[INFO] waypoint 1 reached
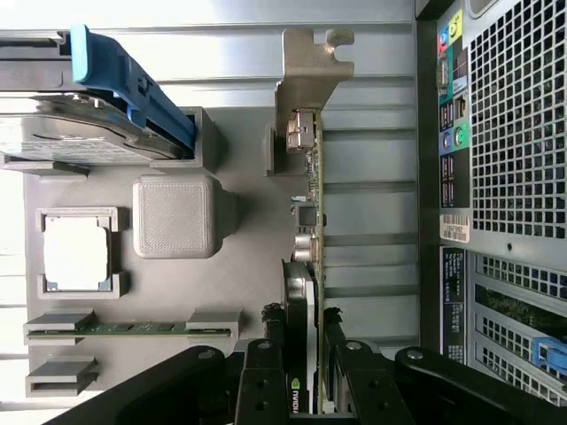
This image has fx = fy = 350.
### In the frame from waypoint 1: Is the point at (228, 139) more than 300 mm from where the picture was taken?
nope

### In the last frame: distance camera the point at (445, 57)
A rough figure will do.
229 mm

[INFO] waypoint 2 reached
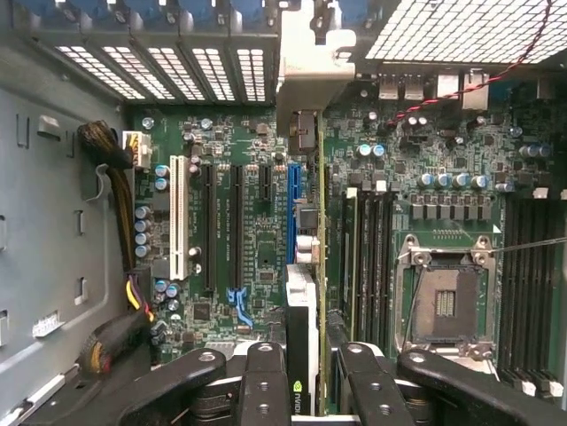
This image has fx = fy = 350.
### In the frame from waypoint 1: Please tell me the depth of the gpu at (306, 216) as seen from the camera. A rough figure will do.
151 mm

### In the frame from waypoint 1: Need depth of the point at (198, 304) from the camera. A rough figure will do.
259 mm

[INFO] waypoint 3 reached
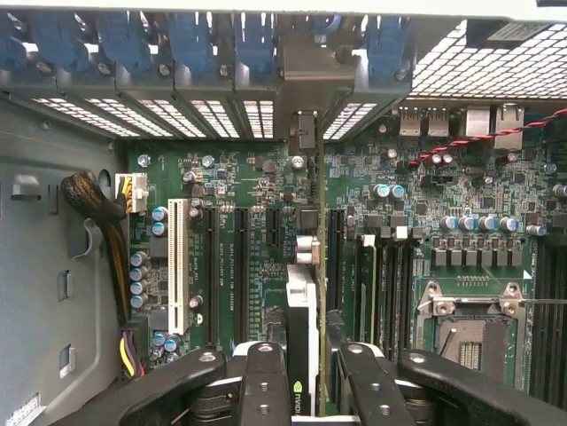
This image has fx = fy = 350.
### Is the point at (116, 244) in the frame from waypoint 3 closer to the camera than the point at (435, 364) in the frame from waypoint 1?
nope

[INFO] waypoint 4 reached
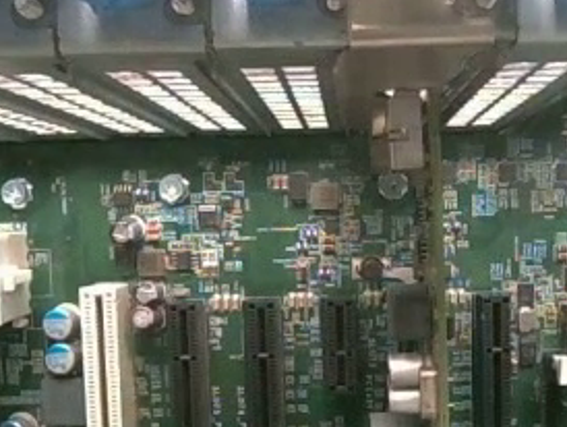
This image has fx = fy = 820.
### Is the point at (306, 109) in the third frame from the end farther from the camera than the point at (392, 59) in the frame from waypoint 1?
nope

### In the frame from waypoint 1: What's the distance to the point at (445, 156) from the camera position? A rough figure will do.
237 mm

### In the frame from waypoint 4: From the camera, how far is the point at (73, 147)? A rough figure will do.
227 mm

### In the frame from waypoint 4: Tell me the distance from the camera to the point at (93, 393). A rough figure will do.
213 mm

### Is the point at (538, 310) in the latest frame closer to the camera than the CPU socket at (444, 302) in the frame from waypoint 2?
yep

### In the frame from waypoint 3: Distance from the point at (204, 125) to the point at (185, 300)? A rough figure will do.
113 mm

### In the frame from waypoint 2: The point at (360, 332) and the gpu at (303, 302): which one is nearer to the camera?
the gpu at (303, 302)

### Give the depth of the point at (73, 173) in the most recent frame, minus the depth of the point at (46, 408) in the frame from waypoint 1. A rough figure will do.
-40 mm

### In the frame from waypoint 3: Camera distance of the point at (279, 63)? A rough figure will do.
119 mm

